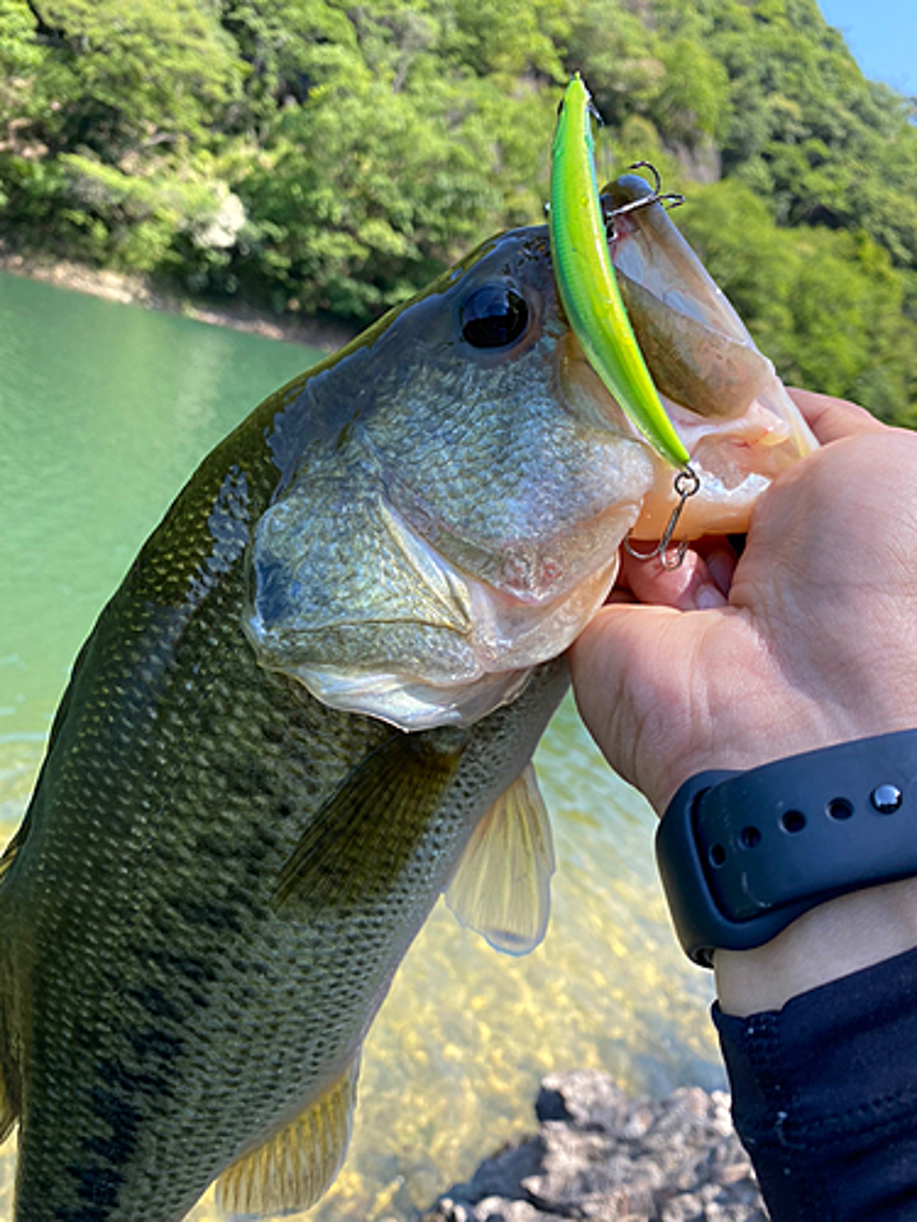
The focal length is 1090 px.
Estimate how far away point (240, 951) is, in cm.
35.6
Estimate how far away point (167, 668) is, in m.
0.357
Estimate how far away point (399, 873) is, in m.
0.368
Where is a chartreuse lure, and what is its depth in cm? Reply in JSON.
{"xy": [597, 274], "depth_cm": 28.7}
